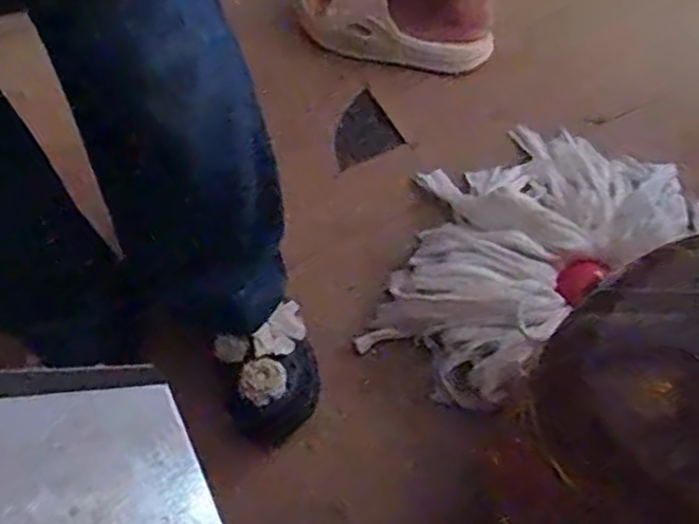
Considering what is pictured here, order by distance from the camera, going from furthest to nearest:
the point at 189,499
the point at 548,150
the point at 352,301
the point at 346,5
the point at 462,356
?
1. the point at 346,5
2. the point at 548,150
3. the point at 352,301
4. the point at 462,356
5. the point at 189,499

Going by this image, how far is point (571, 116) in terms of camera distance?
112.2cm

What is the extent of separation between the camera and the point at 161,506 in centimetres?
48.7

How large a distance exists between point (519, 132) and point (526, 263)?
0.249m

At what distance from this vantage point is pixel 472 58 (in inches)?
40.98

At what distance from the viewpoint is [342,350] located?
2.869ft

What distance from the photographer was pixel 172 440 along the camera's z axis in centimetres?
52.1

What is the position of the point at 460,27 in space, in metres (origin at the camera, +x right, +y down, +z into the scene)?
(0.154, -0.327, 1.035)

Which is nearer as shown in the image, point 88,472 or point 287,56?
point 88,472

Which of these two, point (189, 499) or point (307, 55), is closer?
point (189, 499)

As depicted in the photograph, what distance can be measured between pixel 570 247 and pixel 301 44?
0.530m

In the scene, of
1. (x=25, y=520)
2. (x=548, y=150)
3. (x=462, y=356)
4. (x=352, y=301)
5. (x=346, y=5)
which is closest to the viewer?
(x=25, y=520)

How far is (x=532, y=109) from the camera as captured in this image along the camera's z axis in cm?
115.9

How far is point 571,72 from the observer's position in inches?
42.79

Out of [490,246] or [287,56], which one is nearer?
[490,246]

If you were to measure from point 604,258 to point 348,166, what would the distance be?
1.197ft

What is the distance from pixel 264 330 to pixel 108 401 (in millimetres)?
297

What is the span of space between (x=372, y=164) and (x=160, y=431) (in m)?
0.586

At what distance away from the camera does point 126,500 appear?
47.9cm

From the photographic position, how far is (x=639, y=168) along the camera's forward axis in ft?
3.145

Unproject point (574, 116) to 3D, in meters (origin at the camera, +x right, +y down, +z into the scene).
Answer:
(0.337, -0.218, 1.120)

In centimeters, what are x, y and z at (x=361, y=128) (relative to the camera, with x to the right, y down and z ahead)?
(1.6, -19.0, 104.4)

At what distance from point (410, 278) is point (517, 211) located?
153 millimetres
